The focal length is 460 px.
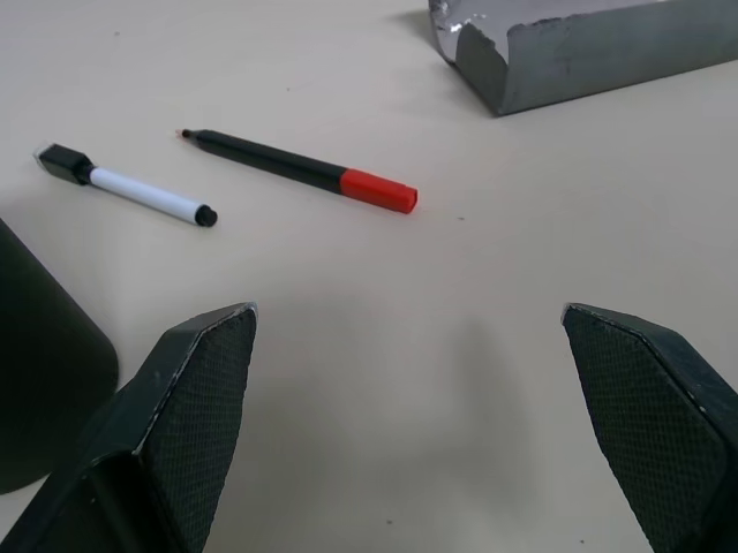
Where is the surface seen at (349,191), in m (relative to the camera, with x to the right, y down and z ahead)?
(-0.008, -0.036, 0.190)

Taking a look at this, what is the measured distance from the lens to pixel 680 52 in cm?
23.5

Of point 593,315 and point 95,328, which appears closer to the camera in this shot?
point 593,315

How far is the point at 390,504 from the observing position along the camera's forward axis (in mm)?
114

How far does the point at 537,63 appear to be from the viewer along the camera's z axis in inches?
8.24

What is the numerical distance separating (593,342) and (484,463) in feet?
0.156

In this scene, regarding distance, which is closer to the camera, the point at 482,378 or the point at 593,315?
the point at 593,315

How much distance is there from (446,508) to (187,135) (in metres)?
0.198

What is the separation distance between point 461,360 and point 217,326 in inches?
3.29

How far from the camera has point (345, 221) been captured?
0.188 m

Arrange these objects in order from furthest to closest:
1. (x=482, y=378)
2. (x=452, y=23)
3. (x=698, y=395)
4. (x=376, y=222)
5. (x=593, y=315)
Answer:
1. (x=452, y=23)
2. (x=376, y=222)
3. (x=482, y=378)
4. (x=593, y=315)
5. (x=698, y=395)

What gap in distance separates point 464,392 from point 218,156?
15.9 cm

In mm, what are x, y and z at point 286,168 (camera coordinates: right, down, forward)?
(-36, -48, 199)

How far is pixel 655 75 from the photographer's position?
24.0 cm

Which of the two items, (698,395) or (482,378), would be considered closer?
(698,395)

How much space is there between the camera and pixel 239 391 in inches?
3.55

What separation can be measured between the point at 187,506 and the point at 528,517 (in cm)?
8.2

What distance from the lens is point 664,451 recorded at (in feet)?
0.219

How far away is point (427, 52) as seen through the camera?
274 mm

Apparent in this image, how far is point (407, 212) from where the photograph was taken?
0.185m

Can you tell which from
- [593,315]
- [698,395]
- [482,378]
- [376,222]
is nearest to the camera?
[698,395]

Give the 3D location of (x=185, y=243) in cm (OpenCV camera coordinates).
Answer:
(-7.4, -1.4, 18.3)
